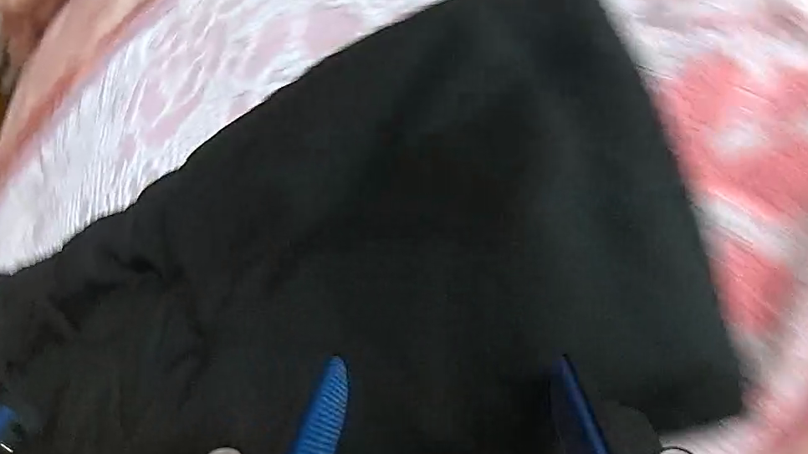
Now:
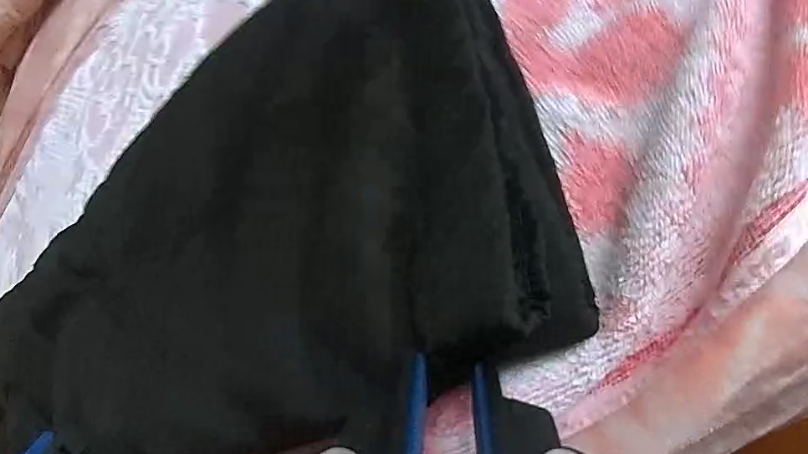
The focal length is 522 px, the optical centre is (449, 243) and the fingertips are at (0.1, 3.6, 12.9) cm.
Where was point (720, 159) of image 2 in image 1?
out of view
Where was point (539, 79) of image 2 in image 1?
[700, 178]
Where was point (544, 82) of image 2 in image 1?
[705, 182]
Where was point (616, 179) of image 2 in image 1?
[770, 287]
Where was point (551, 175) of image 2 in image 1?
[708, 264]
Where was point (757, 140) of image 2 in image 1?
out of view
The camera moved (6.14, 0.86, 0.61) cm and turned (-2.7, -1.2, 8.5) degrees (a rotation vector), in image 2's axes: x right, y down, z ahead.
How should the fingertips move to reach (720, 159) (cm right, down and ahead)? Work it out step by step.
In image 1: out of view, so can't triangulate
Estimated depth ≈ 11.8 cm
Right of the camera ≈ 6.9 cm
Down from the camera ≈ -2.1 cm
From the fingertips = (right, down, depth) − fingertips = (6.9, -2.1, 11.8) − (0.1, 3.6, 12.9) = (6.8, -5.7, -1.1) cm
If I closed now, would that point be between the fingertips? no
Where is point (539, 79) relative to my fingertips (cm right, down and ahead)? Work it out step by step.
In image 1: (700, 178)
Lens distortion: too large to triangulate
Estimated depth ≈ 16.0 cm
Right of the camera ≈ 2.9 cm
Down from the camera ≈ -5.3 cm
From the fingertips = (right, down, depth) − fingertips = (2.9, -5.3, 16.0) − (0.1, 3.6, 12.9) = (2.8, -8.9, 3.1) cm
If I closed now, would that point be between the fingertips? no
